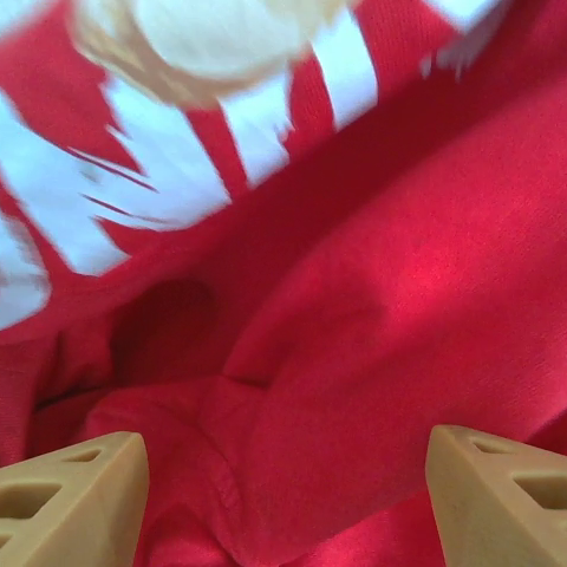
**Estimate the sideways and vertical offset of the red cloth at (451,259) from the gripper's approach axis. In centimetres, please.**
Right by 3.3 centimetres, then up by 3.6 centimetres

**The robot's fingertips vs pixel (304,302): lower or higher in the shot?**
Lower

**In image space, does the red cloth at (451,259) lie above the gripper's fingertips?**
Yes

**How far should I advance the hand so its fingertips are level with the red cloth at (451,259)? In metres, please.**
0.015 metres

